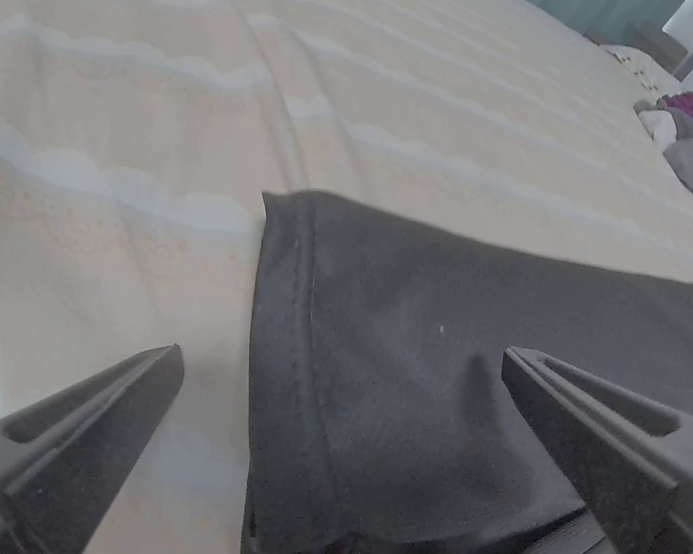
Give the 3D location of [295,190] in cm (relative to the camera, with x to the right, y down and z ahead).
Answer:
(-1.9, -3.2, 12.9)

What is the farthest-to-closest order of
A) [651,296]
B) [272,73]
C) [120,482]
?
[651,296] > [272,73] > [120,482]

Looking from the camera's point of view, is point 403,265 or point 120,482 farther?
point 403,265

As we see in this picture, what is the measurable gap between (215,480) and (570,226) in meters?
0.23

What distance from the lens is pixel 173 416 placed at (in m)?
0.09

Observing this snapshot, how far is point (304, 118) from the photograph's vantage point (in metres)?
0.15

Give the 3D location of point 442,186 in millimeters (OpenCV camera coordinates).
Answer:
(48, -44, 167)

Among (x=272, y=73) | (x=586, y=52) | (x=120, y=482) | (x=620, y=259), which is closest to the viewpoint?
(x=120, y=482)

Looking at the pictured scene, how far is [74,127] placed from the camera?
100 millimetres

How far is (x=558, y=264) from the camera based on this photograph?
0.16m

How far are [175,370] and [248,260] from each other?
41mm

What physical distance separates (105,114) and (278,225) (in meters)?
0.08

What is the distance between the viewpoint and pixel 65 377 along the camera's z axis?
7.3 cm

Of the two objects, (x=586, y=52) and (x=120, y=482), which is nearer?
(x=120, y=482)

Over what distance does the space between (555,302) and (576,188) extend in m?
0.14

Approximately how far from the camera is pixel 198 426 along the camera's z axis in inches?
3.48

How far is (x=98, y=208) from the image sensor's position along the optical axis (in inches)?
3.73

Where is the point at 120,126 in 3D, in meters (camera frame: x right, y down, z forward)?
(-0.086, -0.052, 0.109)

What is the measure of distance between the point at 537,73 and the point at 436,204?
1.147 ft

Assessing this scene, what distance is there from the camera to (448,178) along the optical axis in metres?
0.17

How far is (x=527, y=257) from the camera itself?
0.15 metres

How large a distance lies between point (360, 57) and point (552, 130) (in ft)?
0.63
